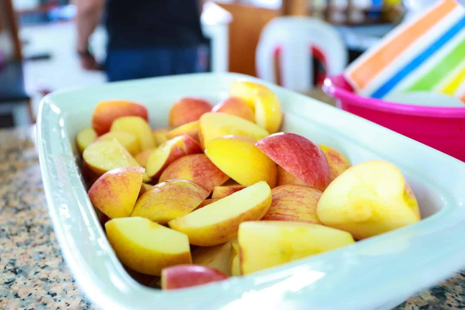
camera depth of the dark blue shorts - 2.70 m
